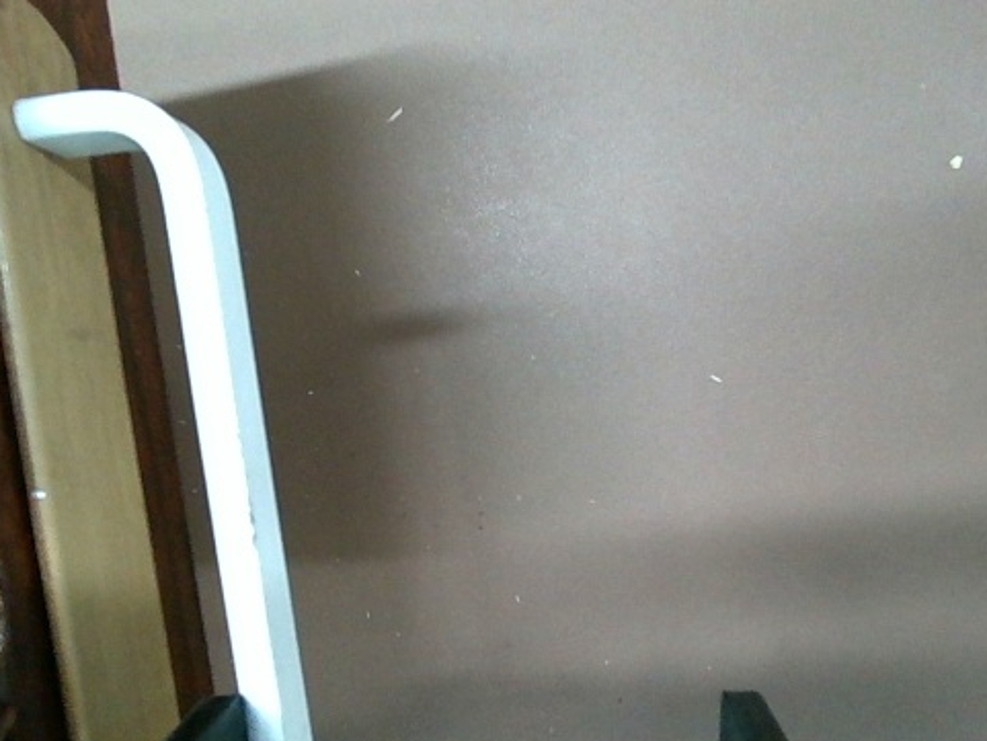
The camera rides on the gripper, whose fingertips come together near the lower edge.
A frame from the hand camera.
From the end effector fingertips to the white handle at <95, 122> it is 140 millimeters.
